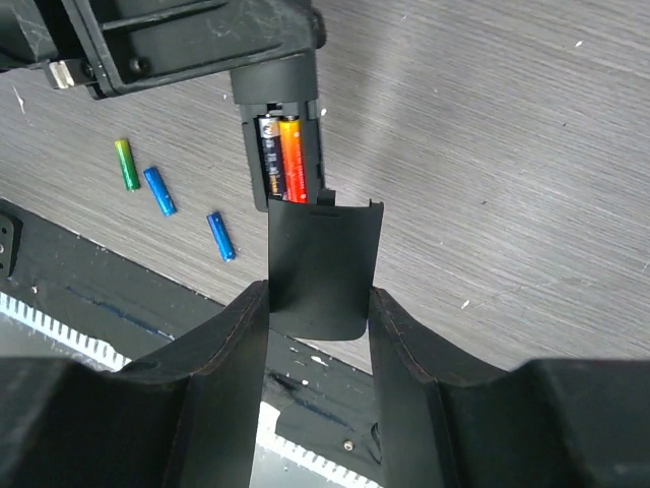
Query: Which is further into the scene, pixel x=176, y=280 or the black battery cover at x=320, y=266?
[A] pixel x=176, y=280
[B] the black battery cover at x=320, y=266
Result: A
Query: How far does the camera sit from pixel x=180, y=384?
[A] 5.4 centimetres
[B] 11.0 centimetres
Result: A
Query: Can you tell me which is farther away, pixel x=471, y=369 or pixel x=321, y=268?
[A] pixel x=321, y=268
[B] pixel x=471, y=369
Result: A
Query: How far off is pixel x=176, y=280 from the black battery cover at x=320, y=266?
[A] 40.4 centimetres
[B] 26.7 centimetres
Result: B
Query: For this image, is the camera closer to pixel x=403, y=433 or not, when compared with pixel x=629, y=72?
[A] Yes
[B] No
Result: A
